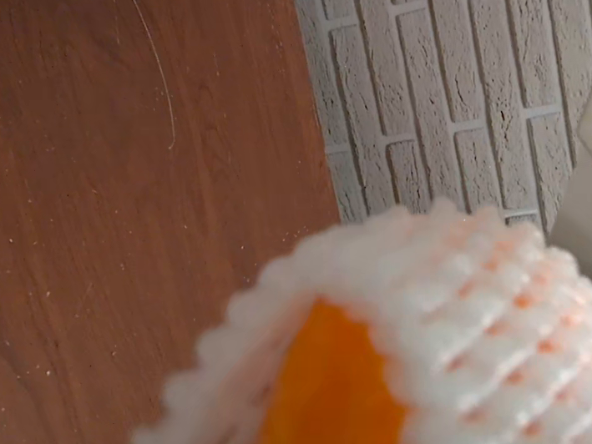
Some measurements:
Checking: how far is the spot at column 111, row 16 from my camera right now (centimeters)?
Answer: 42.4 centimeters
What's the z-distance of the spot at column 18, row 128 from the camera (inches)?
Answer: 14.4 inches
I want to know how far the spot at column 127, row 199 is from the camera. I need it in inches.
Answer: 16.8 inches
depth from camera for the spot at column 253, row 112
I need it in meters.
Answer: 0.557 meters
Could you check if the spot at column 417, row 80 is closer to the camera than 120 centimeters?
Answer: yes
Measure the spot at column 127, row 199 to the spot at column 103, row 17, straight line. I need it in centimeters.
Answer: 11.7 centimeters
